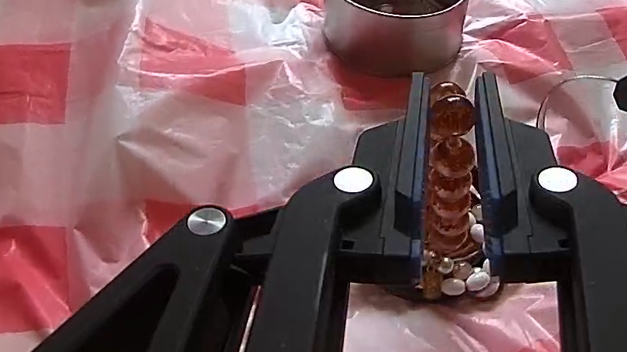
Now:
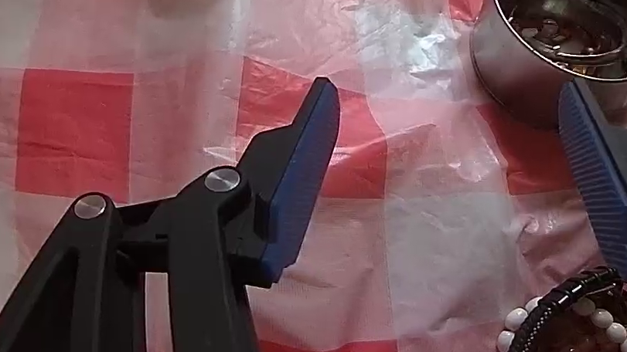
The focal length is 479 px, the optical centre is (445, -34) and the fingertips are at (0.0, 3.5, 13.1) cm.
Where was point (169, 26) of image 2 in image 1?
[97, 10]
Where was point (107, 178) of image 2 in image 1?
[50, 108]
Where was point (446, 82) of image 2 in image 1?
[298, 48]
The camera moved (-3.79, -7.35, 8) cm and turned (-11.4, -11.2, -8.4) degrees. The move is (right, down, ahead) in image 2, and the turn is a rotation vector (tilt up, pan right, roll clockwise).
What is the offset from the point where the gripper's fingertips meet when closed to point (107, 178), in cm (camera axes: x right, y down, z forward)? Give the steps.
In image 1: (50, 108)
Lens distortion: too large to triangulate
Estimated depth ≈ 13.2 cm
Right of the camera ≈ -12.6 cm
Down from the camera ≈ 7.9 cm
From the fingertips = (right, down, depth) - fingertips = (-12.6, 7.9, 13.2) - (0.0, 3.5, 13.1) = (-12.6, 4.4, 0.1) cm
Between the fingers? no
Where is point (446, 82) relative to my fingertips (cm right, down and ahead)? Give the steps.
In image 1: (298, 48)
Lens distortion: small
Without the rotation = (298, 48) rotated by (11.4, 11.2, 8.4) degrees = (394, -64)
Shift in y = -64 - 82 = -146 px
Pixels from centre = -64 - (-34) = -30 px
Depth = (focal length · move down - pixels from centre · move ahead) / shift = (479 · (-7.35) - (-30) · 8) / (-146) = (-3520.65 - (-240)) / (-146) = -3280.65 / (-146) = 22.5 cm
Right of the camera = (x - centre x) · depth / focal length = (446 - 445) · 22.5 / 479 = 0.0 cm
Down from the camera = (y - centre y) · depth / focal length = (82 - (-34)) · 22.5 / 479 = 5.4 cm
From the fingertips = (right, down, depth) - fingertips = (0.0, 5.4, 22.5) - (0.0, 3.5, 13.1) = (0.0, 1.9, 9.4) cm
Between the fingers? no
